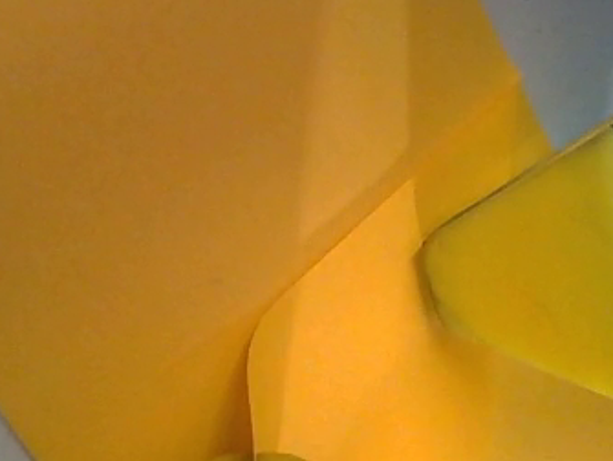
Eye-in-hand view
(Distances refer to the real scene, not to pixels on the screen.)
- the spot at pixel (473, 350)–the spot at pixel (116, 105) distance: 7cm.
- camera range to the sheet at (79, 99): 9cm.
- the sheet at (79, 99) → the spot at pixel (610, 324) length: 7cm.
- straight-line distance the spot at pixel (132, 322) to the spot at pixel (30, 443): 2cm.
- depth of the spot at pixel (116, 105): 9cm.
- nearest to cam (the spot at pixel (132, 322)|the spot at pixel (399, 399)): The spot at pixel (132, 322).
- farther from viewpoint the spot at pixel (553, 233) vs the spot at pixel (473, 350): The spot at pixel (473, 350).
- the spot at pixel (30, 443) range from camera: 8cm.
